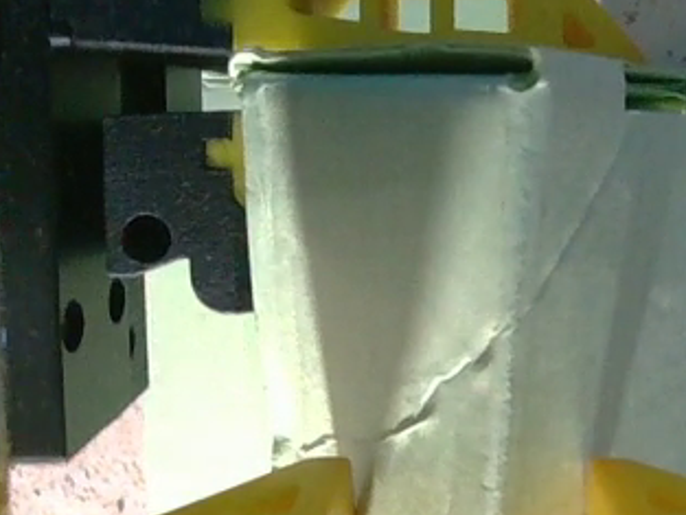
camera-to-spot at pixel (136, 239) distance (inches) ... 4.5
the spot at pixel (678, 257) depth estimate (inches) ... 4.1
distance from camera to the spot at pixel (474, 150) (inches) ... 3.1
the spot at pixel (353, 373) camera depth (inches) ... 3.6
